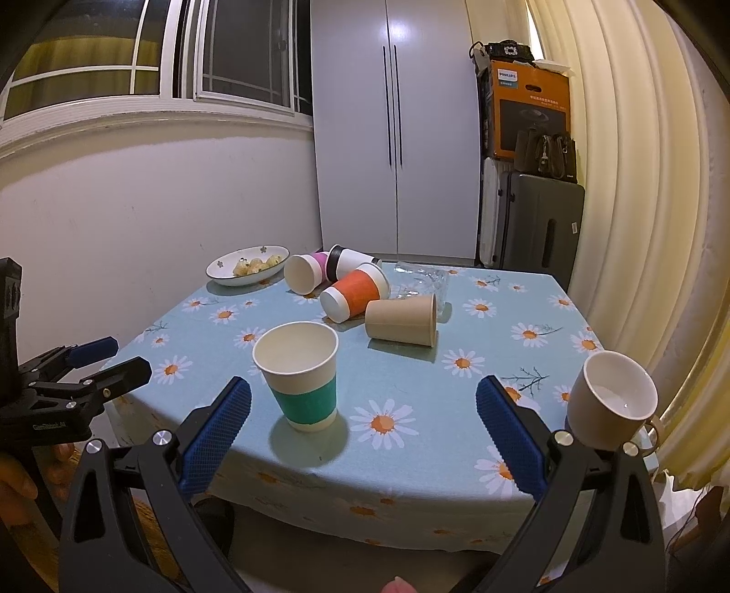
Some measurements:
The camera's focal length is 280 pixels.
- the tan cup at x=399, y=319 width (real): 5cm
